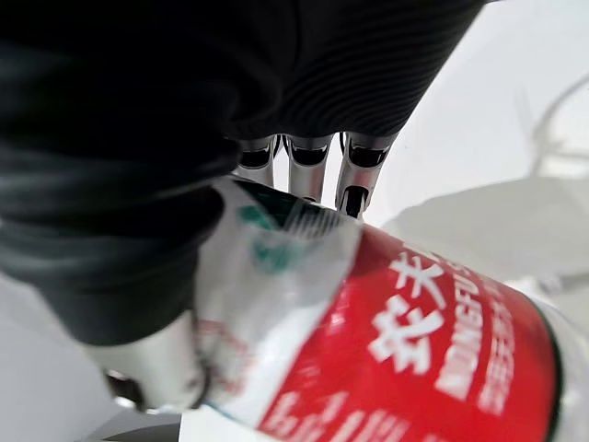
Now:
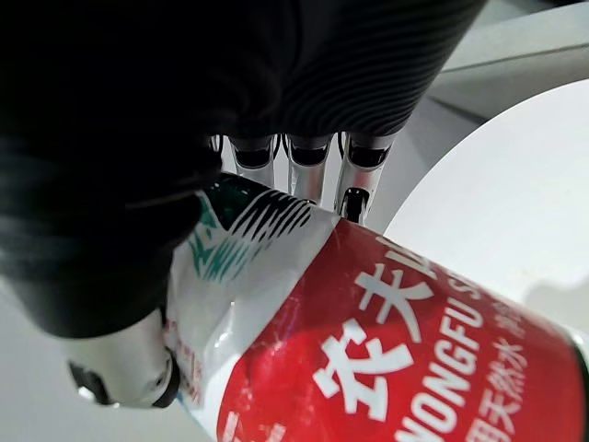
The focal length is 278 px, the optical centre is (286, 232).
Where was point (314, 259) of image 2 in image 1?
moved
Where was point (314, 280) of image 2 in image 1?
moved
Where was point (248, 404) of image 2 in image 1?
moved
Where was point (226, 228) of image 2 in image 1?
moved
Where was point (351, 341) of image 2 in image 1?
moved
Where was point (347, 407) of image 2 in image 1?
moved
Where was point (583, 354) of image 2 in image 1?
on the gripper
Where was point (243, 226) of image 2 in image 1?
moved
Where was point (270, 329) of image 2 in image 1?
moved
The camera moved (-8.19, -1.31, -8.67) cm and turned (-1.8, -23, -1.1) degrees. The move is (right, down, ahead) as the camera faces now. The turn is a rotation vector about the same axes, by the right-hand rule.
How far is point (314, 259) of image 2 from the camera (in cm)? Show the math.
Match in image 1: it moved, so can't triangulate
Depth by eye ≈ 7.8 cm
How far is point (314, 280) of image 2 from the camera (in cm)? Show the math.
Match in image 1: it moved, so can't triangulate
Depth by eye ≈ 7.5 cm
